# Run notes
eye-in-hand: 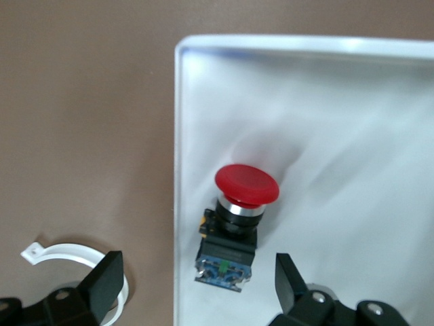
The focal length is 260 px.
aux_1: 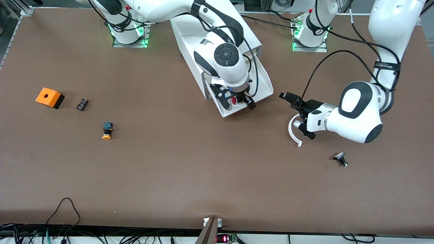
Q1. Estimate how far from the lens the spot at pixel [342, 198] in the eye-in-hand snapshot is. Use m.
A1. 0.177 m

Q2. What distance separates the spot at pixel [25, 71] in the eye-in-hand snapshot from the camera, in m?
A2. 0.301 m

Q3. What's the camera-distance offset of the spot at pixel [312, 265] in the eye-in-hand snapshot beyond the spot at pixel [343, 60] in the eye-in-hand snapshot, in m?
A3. 0.055 m

